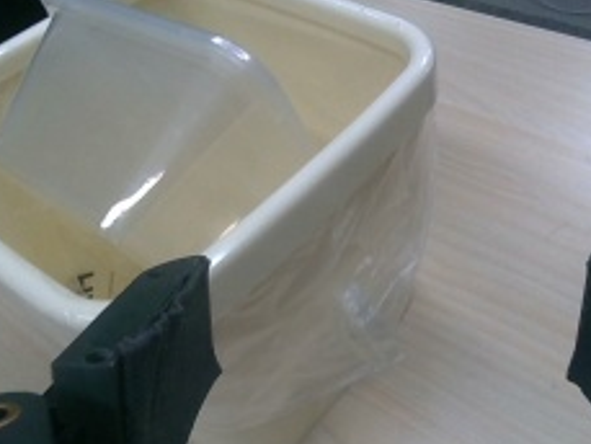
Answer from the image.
[request] Which is closest to the camera between the spot at pixel (104, 11) and the spot at pixel (156, 398)?
[reply] The spot at pixel (156, 398).
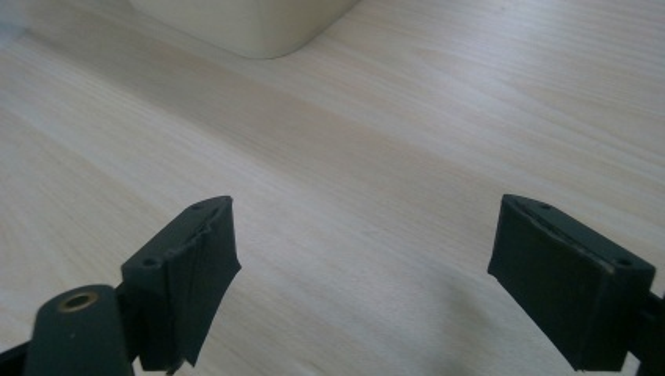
[request] Which is closest to the camera between the spot at pixel (545, 289) and the spot at pixel (504, 159)?
[reply] The spot at pixel (545, 289).
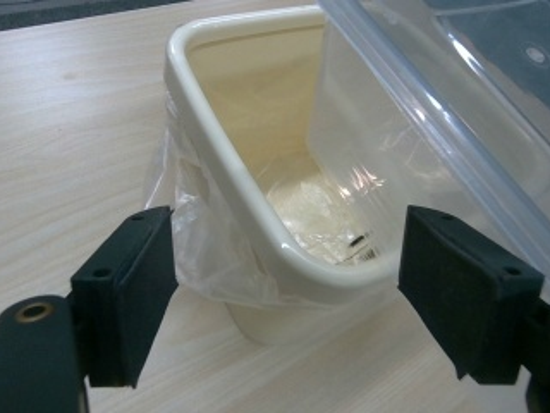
[request] Which is closest to the camera between the spot at pixel (43, 61) and the spot at pixel (332, 257)?
[reply] The spot at pixel (332, 257).
